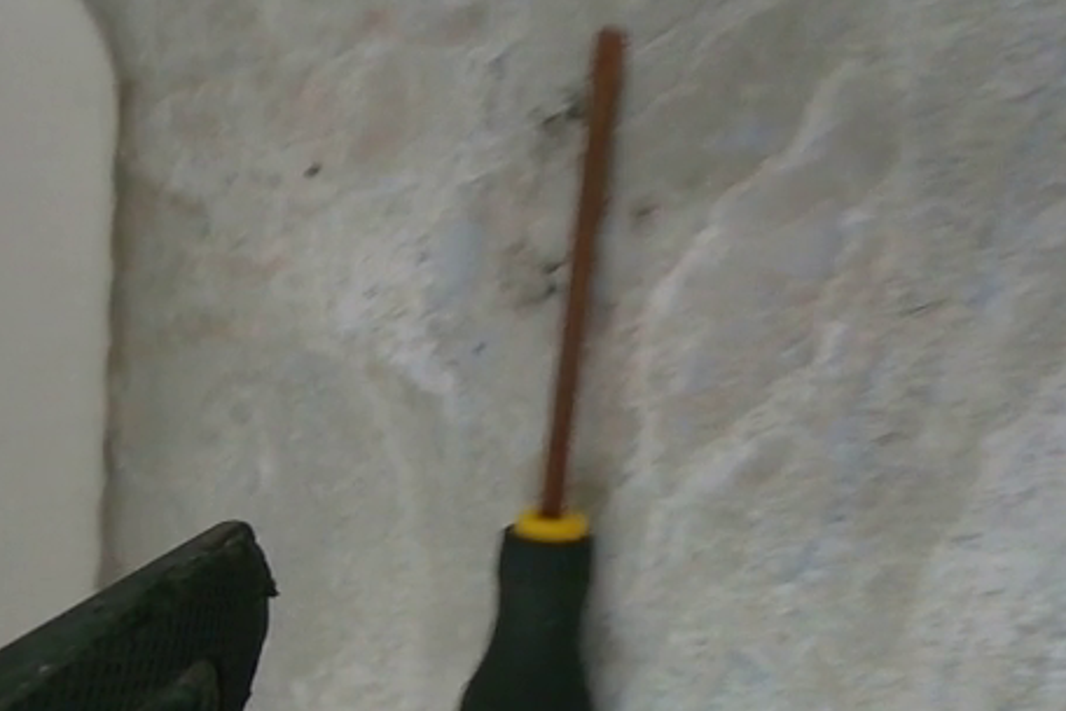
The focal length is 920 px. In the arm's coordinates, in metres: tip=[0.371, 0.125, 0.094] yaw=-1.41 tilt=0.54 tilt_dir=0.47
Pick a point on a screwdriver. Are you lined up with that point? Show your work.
Screwdriver: pixel (566, 377)
Going straight down, the gripper lands at: (769, 437)
Offset right in the image ≈ -0.041 m
Offset up in the image ≈ 0.012 m
Image right, in the arm's axes = (cos(yaw), sin(yaw)) = (cos(-1.41), sin(-1.41)) = (0.160, -0.987)
Image up, in the arm's axes = (-sin(yaw), cos(yaw)) = (0.987, 0.160)
Move = offset right * image right + offset up * image up = -0.041 * (0.160, -0.987) + 0.012 * (0.987, 0.160) = (0.005, 0.042) m
Goal = tip + move = (0.371, 0.125) + (0.005, 0.042) = (0.376, 0.167) m
Length of the move = sqrt(0.005^2 + 0.042^2) = 0.042 m
Lined up (within 0.02 m)? 0.042 >= 0.02, so no
